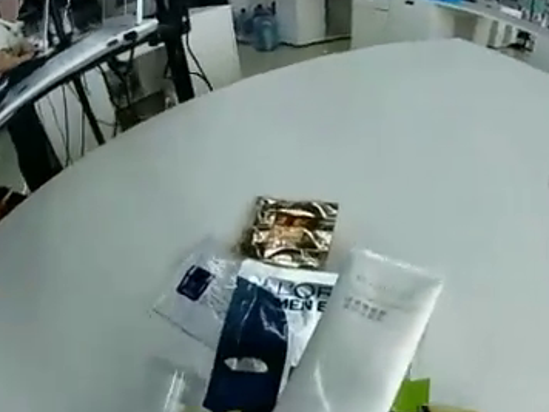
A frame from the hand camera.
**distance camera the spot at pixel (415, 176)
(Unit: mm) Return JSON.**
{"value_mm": 259}

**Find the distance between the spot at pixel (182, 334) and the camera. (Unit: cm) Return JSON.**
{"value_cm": 17.9}

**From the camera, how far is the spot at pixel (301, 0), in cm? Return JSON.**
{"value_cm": 289.2}

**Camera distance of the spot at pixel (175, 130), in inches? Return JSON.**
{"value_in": 15.3}

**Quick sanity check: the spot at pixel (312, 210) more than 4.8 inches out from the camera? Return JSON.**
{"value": true}

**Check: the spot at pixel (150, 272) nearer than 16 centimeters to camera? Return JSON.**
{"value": false}

